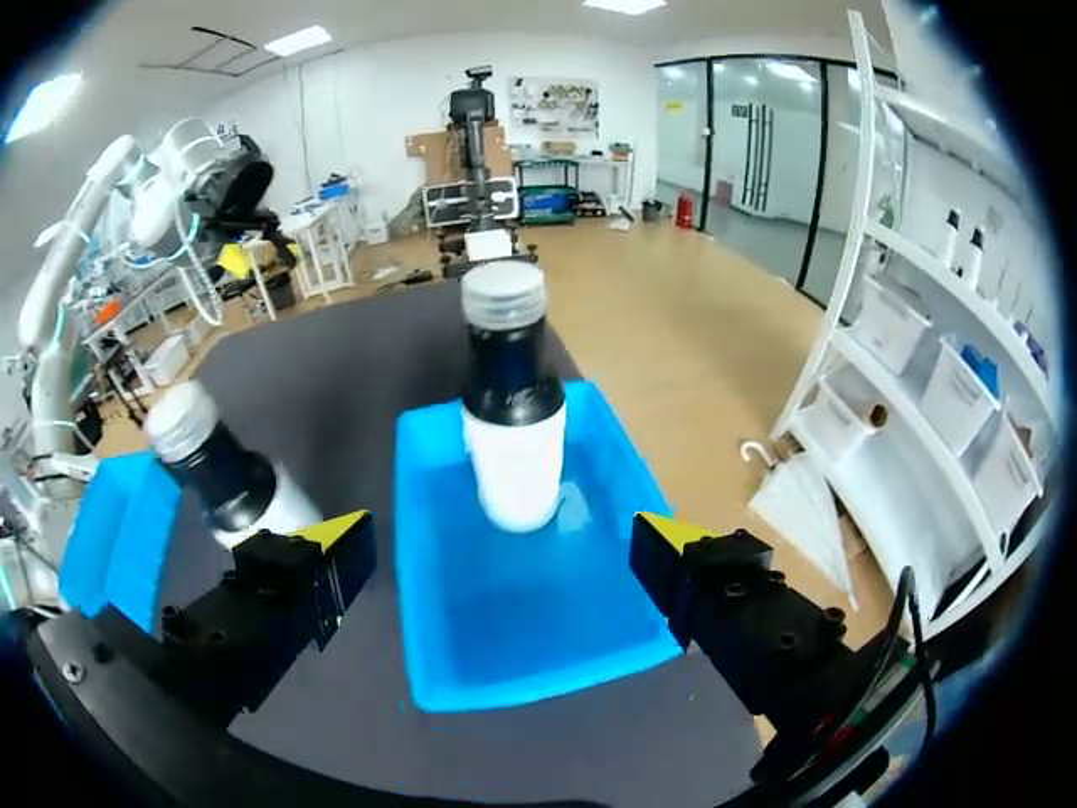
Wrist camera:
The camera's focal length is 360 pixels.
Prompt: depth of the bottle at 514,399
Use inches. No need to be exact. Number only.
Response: 8

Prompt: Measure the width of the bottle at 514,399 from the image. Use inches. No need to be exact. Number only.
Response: 2

